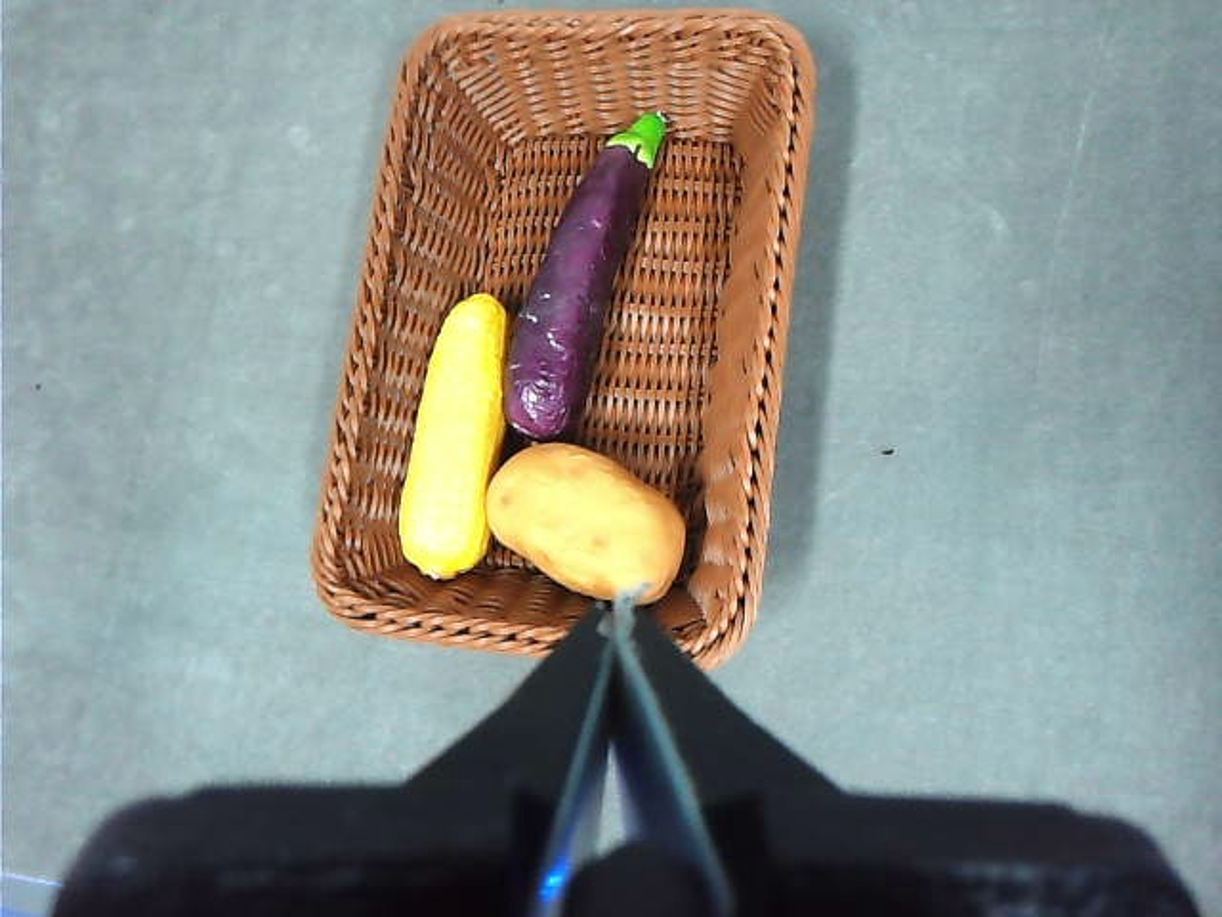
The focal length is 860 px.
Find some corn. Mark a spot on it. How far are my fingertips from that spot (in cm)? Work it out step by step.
Where the fingertips would meet: at (625, 621), depth ≈ 13.4 cm
Corn: at (461, 419), depth ≈ 38.1 cm
Ahead = object depth - fingertip depth = 38.1 - 13.4 = 24.7 cm
Right of the fingertips ≈ -7.3 cm
Down from the fingertips ≈ -4.2 cm
Total distance = sqrt(ahead^2 + right^2 + down^2) = sqrt(24.7^2 + (-7.3)^2 + (-4.2)^2) = 26.1 cm
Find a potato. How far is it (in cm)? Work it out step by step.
Location: (566, 505)
Edge pixels: (504, 464), (672, 581)
Apparent span = sqrt((672 - 504)^2 + (581 - 464)^2) = 205 px
True span ≈ 8.6 cm
Depth = focal length * true span / apparent span = 860 * 8.6 / 205 = 36.1 cm
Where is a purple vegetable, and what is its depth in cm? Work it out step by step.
Location: (558, 325)
Edge pixels: (527, 437), (616, 134)
Apparent span = sqrt((616 - 527)^2 + (437 - 134)^2) = 316 px
True span ≈ 15.2 cm
Depth = focal length * true span / apparent span = 860 * 15.2 / 316 = 41.4 cm
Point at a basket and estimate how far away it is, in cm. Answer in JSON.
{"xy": [510, 100], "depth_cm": 43.2}
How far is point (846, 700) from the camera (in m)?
0.39
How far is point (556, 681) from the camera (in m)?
0.10
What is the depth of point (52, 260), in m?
0.49
